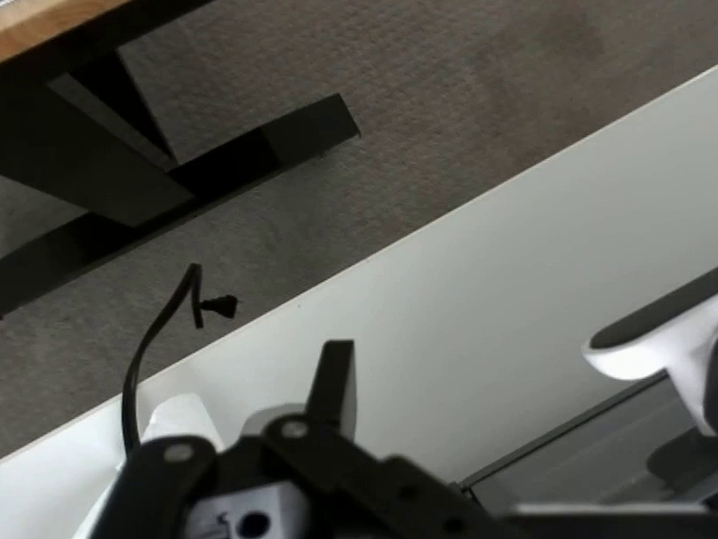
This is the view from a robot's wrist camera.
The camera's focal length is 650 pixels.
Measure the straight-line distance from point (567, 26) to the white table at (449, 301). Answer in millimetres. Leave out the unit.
982
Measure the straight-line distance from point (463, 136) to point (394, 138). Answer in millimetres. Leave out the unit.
123
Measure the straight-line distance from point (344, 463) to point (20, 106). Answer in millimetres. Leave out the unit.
517
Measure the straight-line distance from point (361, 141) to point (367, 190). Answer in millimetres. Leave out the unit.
86
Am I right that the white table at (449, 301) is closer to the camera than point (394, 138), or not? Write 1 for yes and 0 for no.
1
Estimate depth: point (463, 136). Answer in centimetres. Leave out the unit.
114.9
